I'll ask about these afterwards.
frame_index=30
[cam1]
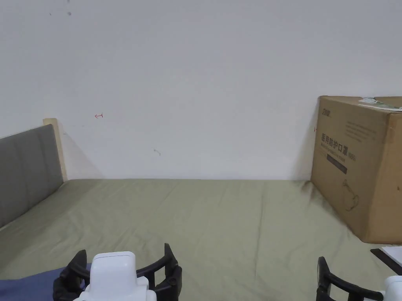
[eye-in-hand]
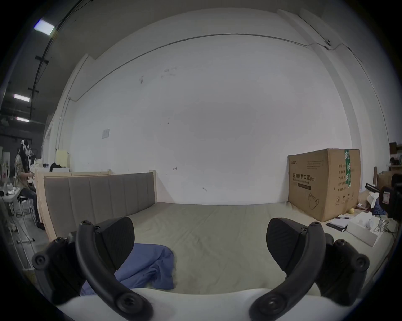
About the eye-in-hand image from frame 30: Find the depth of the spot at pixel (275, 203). Close to 1.02 m.
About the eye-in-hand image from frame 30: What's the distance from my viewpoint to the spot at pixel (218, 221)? Approximately 0.78 m.
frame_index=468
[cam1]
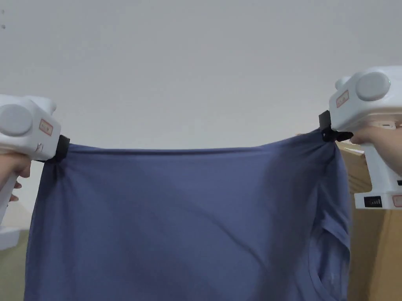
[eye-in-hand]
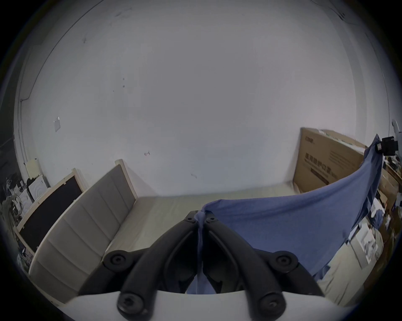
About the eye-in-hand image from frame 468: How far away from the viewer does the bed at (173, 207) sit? Around 0.84 m.
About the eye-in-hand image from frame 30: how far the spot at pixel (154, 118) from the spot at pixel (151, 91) Just about 0.50 m.
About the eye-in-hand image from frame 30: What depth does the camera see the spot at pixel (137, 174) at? Around 1.03 m.
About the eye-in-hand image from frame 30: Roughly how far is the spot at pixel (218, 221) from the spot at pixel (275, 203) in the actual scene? 0.68 m
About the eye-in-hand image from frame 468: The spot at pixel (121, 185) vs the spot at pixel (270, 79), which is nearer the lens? It looks like the spot at pixel (270, 79) is nearer.
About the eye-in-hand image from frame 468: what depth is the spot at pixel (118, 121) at That's 0.75 m.
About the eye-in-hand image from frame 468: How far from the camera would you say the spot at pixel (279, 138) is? Roughly 0.77 m from the viewpoint.
